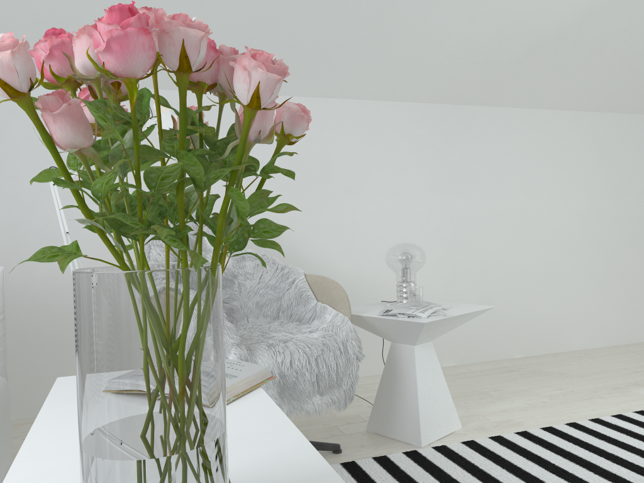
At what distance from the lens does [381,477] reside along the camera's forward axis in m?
1.93

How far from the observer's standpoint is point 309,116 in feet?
2.60

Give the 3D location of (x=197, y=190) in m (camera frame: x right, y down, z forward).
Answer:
(-0.13, -0.05, 0.58)

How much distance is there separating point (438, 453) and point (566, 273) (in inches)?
83.5

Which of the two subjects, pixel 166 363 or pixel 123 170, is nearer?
pixel 166 363

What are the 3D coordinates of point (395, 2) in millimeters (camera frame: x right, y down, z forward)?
(361, -1165, 2723)

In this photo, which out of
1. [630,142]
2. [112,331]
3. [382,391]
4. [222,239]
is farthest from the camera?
[630,142]

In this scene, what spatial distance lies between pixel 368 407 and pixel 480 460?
75 centimetres

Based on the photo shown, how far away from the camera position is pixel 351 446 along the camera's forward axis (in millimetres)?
2221

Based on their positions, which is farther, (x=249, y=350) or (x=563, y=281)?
(x=563, y=281)

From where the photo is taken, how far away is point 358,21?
9.10ft

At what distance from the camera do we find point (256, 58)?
0.52m

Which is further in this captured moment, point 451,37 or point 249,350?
point 451,37

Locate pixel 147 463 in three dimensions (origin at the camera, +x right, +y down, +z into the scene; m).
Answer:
(-0.18, 0.23, 0.56)

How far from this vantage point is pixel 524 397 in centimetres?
279

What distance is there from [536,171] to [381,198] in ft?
3.73

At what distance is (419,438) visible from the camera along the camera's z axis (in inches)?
86.3

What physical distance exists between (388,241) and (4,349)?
2059mm

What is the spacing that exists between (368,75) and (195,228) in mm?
1368

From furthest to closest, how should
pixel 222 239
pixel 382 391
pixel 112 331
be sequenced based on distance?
1. pixel 382 391
2. pixel 222 239
3. pixel 112 331

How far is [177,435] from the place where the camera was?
22.6 inches

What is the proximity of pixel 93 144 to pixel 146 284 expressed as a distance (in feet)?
0.57

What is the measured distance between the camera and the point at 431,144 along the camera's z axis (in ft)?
11.2
